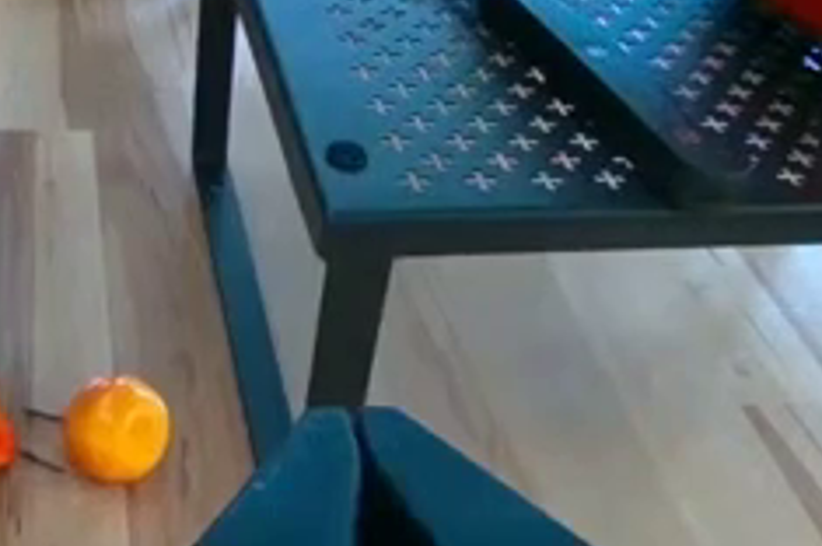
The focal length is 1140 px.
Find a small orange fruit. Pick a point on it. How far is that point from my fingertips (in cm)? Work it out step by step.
Where the fingertips would meet: pixel (370, 445), depth ≈ 10.9 cm
Small orange fruit: pixel (117, 411), depth ≈ 34.2 cm
Ahead = object depth − fingertip depth = 34.2 − 10.9 = 23.3 cm
Right of the fingertips ≈ -5.4 cm
Down from the fingertips ≈ 2.9 cm
Total distance = √(ahead² + right² + down²) = √(23.3² + (-5.4)² + 2.9²) = 24.1 cm
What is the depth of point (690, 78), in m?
0.307
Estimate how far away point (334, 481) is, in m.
0.086
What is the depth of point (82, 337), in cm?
40.0
